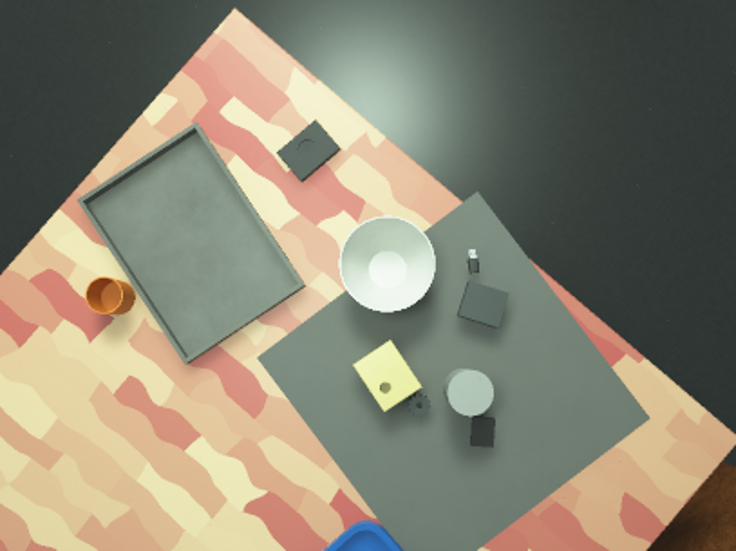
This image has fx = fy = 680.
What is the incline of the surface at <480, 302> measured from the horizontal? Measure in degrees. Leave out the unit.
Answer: 0
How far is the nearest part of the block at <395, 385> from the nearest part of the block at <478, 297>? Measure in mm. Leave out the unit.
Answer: 86
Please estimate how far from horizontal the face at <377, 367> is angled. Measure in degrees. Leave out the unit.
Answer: 0
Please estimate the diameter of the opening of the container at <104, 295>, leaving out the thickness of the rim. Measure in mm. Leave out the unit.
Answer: 42
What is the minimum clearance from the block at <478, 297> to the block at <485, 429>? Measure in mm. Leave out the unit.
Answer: 112
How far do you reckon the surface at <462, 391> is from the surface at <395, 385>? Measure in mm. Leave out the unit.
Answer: 84
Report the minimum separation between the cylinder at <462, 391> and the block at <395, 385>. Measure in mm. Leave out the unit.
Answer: 28
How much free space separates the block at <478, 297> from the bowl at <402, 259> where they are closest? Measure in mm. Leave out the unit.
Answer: 52
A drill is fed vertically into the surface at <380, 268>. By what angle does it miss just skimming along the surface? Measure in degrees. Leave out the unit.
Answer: 89
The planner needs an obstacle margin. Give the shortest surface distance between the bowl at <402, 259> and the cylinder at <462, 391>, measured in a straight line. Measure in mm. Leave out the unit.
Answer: 96
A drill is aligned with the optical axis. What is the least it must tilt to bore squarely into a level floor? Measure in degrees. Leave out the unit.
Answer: 7
